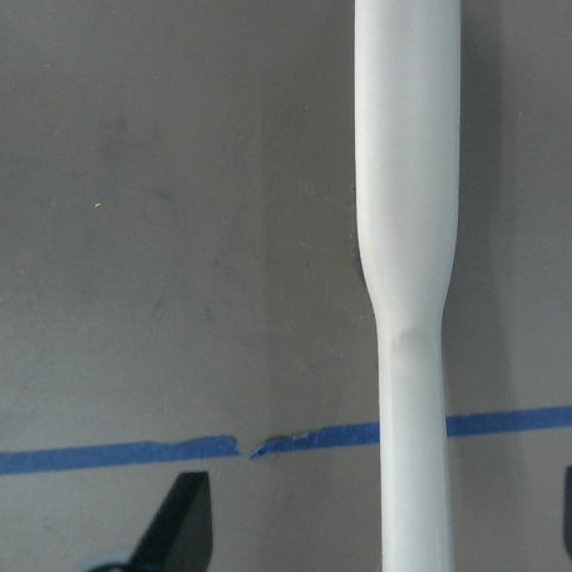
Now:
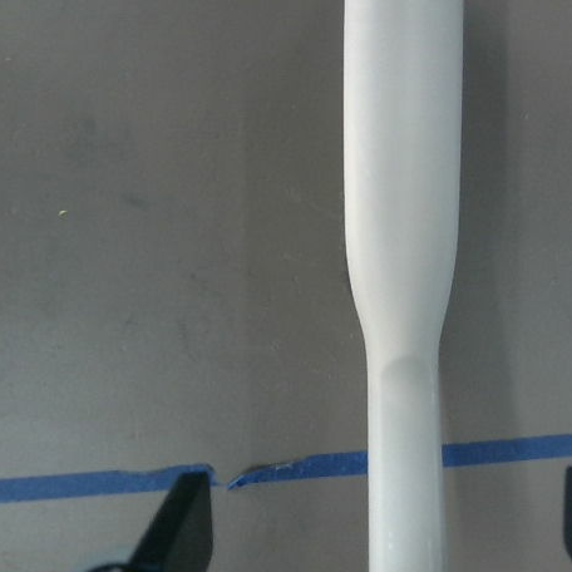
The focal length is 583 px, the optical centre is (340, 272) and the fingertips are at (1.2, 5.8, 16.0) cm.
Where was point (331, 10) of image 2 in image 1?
[340, 19]
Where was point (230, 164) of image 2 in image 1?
[249, 161]
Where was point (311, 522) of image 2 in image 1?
[326, 488]
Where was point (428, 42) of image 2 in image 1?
[429, 48]
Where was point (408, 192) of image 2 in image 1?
[412, 183]
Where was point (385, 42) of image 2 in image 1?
[391, 49]
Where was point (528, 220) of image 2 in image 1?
[522, 209]
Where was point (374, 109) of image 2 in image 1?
[382, 109]
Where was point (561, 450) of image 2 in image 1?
[554, 422]
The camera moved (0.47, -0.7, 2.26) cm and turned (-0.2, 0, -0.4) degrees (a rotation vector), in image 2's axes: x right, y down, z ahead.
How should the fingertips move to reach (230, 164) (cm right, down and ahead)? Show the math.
Match in image 1: (249, 161)
Lens distortion: small
With the camera's turn undone = (249, 161) rotated by (0.2, 0, 0.4) degrees = (250, 158)
Shift in x = 250 - 230 = 20 px
Pixels from centre = 250 - 340 = -90 px
Depth = (focal length * move right - pixels from centre * move ahead) / shift = (583 * 0.47 - (-90) * 2.26) / 20 = (274.01 - (-203.4)) / 20 = 477.41 / 20 = 23.9 cm
Right of the camera = (x - centre x) * depth / focal length = (230 - 340) * 23.9 / 583 = -4.5 cm
Down from the camera = (y - centre y) * depth / focal length = (164 - 272) * 23.9 / 583 = -4.4 cm
Offset = (right, down, depth) - fingertips = (-4.5, -4.4, 23.9) - (1.2, 5.8, 16.0) = (-5.7, -10.2, 7.9) cm
If I closed now, would that point be between the fingertips? no
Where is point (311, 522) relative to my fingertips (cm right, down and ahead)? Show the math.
Match in image 1: (326, 488)
Lens distortion: small
With the camera's turn undone = (326, 488) rotated by (0.2, 0, 0.4) degrees = (325, 486)
Shift in y = 486 - 522 = -36 px
Pixels from centre = 486 - 272 = 214 px
Depth = (focal length * move down - pixels from centre * move ahead) / shift = (583 * (-0.7) - 214 * 2.26) / (-36) = (-408.1 - 483.64) / (-36) = -891.74 / (-36) = 24.8 cm
Right of the camera = (x - centre x) * depth / focal length = (311 - 340) * 24.8 / 583 = -1.2 cm
Down from the camera = (y - centre y) * depth / focal length = (522 - 272) * 24.8 / 583 = 10.6 cm
Offset = (right, down, depth) - fingertips = (-1.2, 10.6, 24.8) - (1.2, 5.8, 16.0) = (-2.4, 4.8, 8.8) cm
If I closed now, would that point be between the fingertips? no
